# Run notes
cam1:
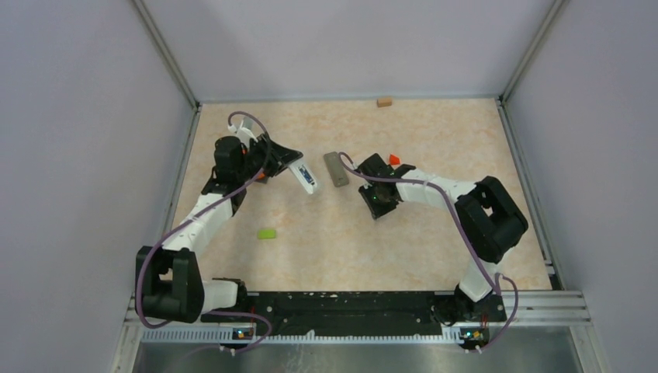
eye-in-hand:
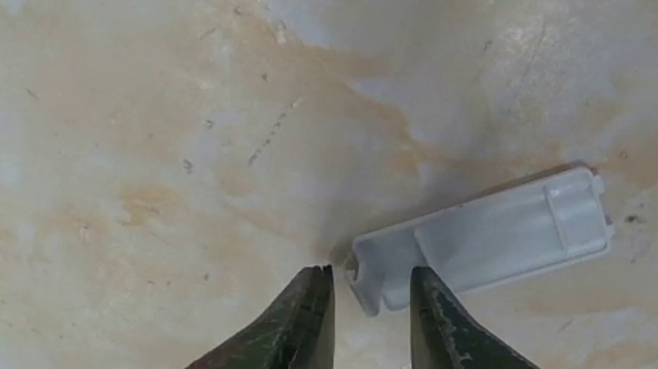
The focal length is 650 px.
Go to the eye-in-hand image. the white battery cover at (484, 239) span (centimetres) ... 6.0
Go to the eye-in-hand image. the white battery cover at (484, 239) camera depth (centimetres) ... 15.0
